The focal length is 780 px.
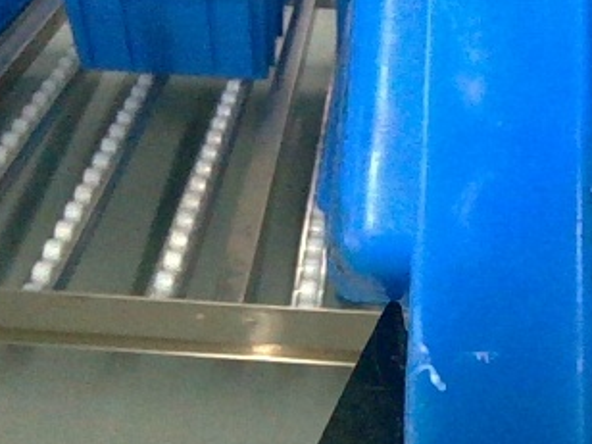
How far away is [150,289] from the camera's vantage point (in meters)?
1.002

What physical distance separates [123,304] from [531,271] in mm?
927

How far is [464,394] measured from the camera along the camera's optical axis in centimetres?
6.2

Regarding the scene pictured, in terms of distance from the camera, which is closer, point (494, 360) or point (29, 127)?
point (494, 360)

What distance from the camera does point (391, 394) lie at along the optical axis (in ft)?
0.262

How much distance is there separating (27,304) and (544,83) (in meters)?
0.978

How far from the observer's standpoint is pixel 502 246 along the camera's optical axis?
6.4cm

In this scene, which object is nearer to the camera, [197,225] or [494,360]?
[494,360]

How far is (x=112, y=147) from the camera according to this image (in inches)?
46.69

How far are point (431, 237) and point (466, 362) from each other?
0.010m

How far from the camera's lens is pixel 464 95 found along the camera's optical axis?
6.6 centimetres

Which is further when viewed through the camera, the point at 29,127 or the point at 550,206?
the point at 29,127

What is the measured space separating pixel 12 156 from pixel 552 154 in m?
1.209

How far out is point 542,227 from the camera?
0.207 feet

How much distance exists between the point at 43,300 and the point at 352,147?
957 mm

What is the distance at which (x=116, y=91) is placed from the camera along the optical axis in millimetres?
1307

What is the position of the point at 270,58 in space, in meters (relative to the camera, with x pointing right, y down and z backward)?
(-0.042, -0.276, -1.302)

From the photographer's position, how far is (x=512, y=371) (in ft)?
0.204

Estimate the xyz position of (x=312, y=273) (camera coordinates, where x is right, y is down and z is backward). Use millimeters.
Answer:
(23, 64, -992)

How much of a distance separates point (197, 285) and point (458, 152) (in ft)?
3.104

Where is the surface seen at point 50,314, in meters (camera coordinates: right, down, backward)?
(-0.289, 0.108, -0.981)
